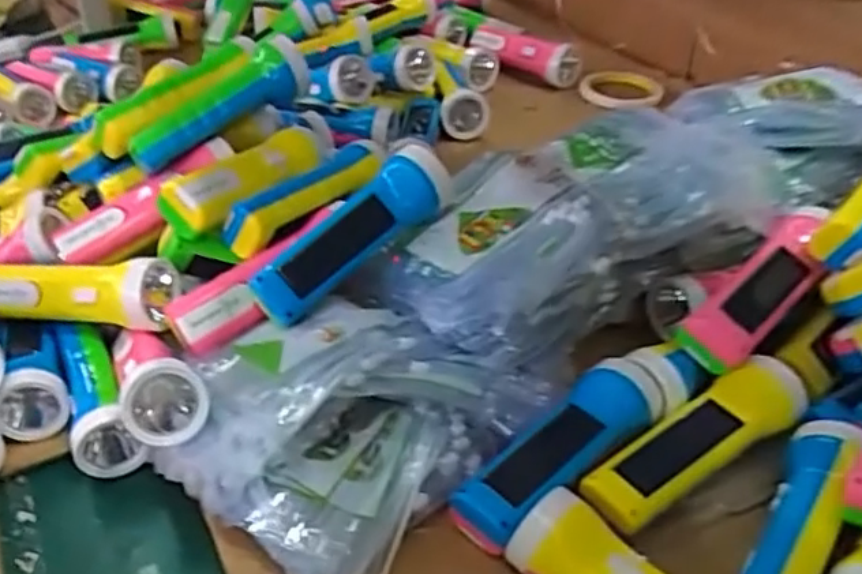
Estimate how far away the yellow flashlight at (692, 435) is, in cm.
51.3
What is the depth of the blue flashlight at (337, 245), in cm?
59.3
